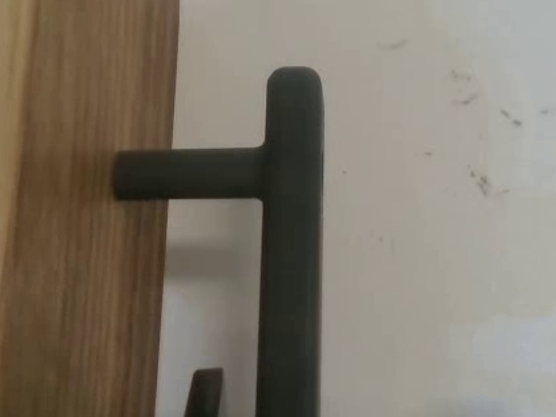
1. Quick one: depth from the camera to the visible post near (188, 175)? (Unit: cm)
About 20.9 centimeters.
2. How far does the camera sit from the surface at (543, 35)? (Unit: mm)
That's 275 millimeters.
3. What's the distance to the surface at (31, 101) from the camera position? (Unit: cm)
Roughly 16.5 centimeters.
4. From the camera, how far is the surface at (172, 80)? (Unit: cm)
About 28.1 centimeters.
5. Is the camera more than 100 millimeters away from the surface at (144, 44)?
Yes
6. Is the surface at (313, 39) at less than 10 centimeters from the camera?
No
